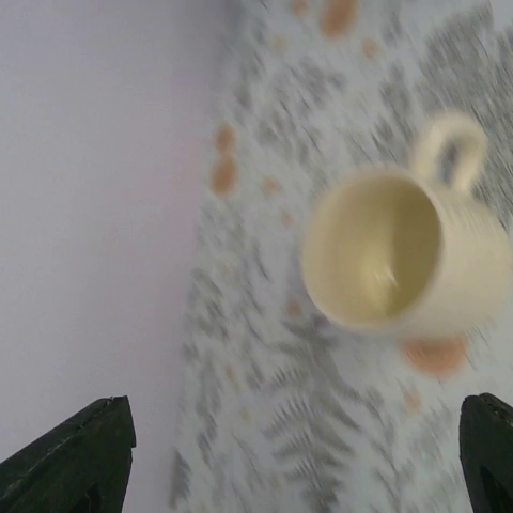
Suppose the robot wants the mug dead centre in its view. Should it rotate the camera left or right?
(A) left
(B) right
(B)
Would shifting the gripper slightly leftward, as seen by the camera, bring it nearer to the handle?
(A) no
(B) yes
(A)
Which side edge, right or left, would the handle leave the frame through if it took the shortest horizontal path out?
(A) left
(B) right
(B)
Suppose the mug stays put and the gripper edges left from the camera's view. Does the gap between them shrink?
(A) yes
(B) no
(B)
